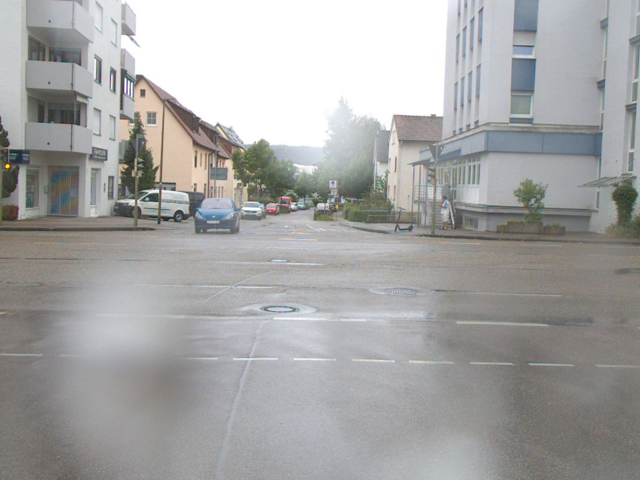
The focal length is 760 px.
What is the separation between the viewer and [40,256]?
21205 mm

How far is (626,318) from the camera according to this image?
13103 millimetres

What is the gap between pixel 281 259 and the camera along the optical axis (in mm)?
21407

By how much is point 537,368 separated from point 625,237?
78.0 ft

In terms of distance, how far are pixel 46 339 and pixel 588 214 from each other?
32.4 metres

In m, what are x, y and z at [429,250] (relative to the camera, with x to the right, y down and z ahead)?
(3.58, 0.32, 24.66)

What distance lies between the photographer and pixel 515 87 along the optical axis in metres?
37.2

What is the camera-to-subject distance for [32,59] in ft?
119

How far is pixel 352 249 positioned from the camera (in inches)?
958

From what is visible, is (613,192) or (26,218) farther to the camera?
(26,218)

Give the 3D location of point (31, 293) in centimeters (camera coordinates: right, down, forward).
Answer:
(-561, 100, 1463)

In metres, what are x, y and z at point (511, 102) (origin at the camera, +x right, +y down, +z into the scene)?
(9.41, -6.47, 37.24)

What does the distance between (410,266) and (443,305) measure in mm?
6058

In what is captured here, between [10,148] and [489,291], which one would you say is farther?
[10,148]

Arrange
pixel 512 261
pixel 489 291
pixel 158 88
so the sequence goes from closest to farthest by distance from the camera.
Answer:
pixel 489 291
pixel 512 261
pixel 158 88

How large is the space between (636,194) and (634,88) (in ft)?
17.2

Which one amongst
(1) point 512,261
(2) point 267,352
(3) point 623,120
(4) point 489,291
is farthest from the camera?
(3) point 623,120

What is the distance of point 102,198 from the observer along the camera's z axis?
1706 inches

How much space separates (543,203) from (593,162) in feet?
19.4

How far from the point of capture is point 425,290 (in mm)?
15614

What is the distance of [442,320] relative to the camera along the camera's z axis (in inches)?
492

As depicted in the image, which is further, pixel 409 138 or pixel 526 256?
pixel 409 138

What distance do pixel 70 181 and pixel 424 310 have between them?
3019 centimetres
